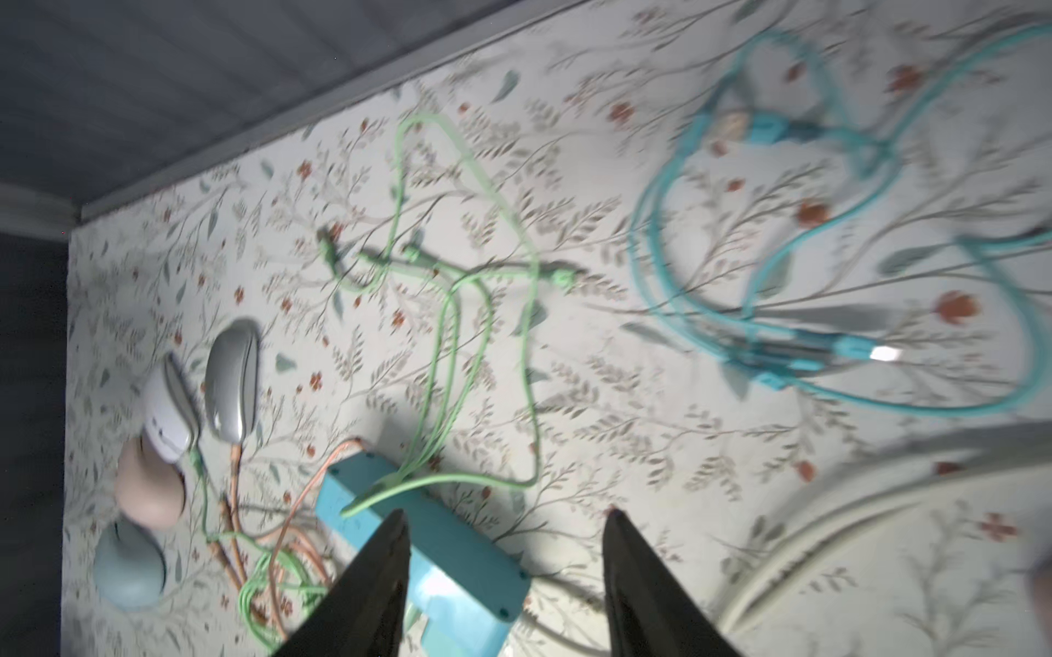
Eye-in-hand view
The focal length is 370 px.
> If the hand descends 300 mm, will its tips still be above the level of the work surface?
No
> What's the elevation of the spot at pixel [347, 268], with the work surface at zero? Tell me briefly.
Measured up from the work surface, the spot at pixel [347, 268] is at 0 mm.
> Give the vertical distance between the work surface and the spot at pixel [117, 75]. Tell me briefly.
Measured up from the work surface, the spot at pixel [117, 75] is at 91 mm.
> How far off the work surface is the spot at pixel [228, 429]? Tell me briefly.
Measured up from the work surface, the spot at pixel [228, 429] is at 19 mm.
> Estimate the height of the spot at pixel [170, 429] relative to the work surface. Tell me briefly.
Measured up from the work surface, the spot at pixel [170, 429] is at 21 mm.
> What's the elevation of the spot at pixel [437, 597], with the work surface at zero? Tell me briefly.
Relative to the work surface, the height of the spot at pixel [437, 597] is 52 mm.
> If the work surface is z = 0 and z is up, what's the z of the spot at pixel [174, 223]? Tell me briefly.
Measured up from the work surface, the spot at pixel [174, 223] is at 0 mm.
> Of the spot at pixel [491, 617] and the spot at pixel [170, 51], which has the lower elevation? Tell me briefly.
The one that's lower is the spot at pixel [491, 617].
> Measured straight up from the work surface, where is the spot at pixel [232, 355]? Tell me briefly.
Measured up from the work surface, the spot at pixel [232, 355] is at 19 mm.
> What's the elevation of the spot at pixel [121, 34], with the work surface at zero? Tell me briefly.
Relative to the work surface, the height of the spot at pixel [121, 34] is 109 mm.
